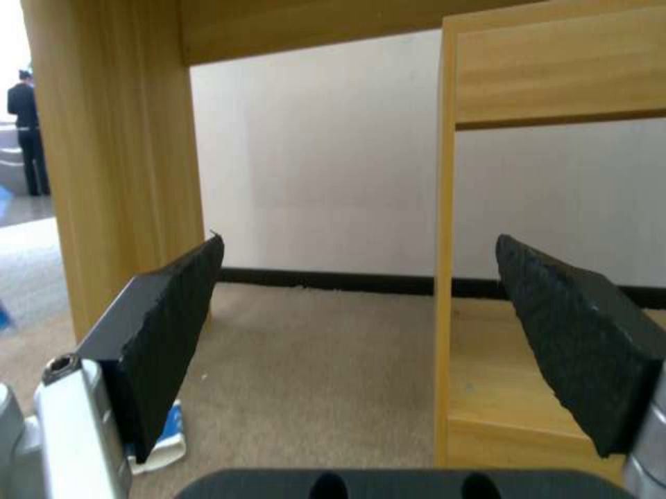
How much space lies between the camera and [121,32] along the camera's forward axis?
73.0cm

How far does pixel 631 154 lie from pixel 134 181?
128.2 centimetres

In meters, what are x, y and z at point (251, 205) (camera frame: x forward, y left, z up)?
(1.266, 0.311, 0.124)

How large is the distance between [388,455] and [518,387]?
22.7cm

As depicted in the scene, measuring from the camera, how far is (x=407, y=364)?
0.789 m

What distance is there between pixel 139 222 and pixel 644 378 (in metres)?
0.896

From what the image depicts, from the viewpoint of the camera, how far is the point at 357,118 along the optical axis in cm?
110.1

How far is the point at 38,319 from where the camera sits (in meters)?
1.100

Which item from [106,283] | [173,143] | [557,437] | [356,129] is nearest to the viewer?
[557,437]

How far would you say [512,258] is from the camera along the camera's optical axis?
0.114 m

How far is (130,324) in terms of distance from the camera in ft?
0.270

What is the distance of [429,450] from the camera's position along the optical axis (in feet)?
1.884

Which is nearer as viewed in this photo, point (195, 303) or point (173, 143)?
point (195, 303)

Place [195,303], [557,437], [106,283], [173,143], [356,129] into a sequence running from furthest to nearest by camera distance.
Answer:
[356,129] > [173,143] > [106,283] > [557,437] > [195,303]

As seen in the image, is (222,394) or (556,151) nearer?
(222,394)

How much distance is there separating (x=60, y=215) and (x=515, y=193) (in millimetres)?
1132

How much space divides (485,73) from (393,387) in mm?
504

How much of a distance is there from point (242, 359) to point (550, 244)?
0.916 m

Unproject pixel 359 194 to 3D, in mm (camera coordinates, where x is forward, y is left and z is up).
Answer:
(1141, -84, 139)

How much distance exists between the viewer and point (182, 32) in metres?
0.905

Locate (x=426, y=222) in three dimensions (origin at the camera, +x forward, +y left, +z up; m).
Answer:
(1.095, -0.296, 0.066)

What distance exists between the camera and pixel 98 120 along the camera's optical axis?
2.253ft

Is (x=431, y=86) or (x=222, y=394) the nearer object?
(x=222, y=394)
